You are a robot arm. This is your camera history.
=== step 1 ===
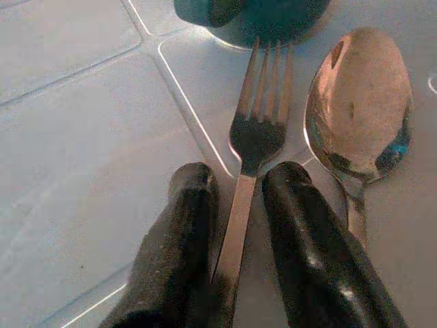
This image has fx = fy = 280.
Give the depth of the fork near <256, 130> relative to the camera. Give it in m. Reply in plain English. The fork near <256, 130> is at a depth of 0.116 meters.
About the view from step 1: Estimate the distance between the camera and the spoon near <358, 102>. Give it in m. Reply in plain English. Seen from the camera, the spoon near <358, 102> lies at a depth of 0.103 meters.
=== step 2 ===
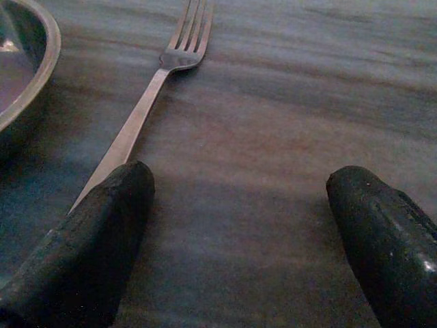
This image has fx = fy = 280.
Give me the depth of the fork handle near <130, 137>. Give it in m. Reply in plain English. Relative to the camera, the fork handle near <130, 137> sits at a depth of 0.111 meters.
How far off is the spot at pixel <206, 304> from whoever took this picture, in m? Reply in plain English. Relative to the camera, the spot at pixel <206, 304> sits at a depth of 0.081 meters.
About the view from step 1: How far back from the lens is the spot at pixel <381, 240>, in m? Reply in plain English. Along the camera's viewing axis, the spot at pixel <381, 240> is 0.088 meters out.
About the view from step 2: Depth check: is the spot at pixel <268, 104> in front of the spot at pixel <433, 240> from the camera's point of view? Nope.
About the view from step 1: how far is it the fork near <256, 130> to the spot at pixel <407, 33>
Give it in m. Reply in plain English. The estimated distance from the spot at pixel <407, 33> to the fork near <256, 130> is 0.103 meters.
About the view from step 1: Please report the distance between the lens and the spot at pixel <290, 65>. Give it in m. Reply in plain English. From where the picture was taken, the spot at pixel <290, 65> is about 0.131 meters away.
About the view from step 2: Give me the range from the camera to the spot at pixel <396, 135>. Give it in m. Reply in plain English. The spot at pixel <396, 135> sits 0.123 meters from the camera.
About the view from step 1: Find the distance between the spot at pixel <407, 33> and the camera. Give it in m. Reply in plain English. From the lens, the spot at pixel <407, 33> is about 0.144 meters away.
